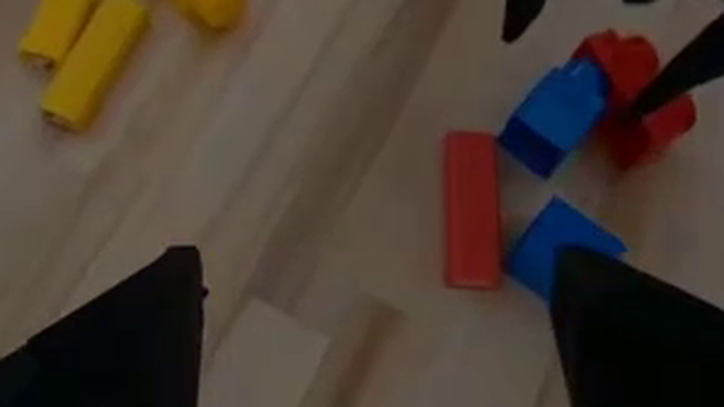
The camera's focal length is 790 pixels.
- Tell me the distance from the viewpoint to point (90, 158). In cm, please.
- 37.6 cm, roughly.
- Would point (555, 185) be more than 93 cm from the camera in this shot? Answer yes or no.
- No.
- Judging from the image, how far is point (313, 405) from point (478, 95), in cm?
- It's about 17.9 cm.
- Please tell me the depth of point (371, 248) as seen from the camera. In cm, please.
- It's about 37.5 cm away.
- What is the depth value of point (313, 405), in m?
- 0.344 m.
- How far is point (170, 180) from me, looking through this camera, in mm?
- I'd say 377 mm.
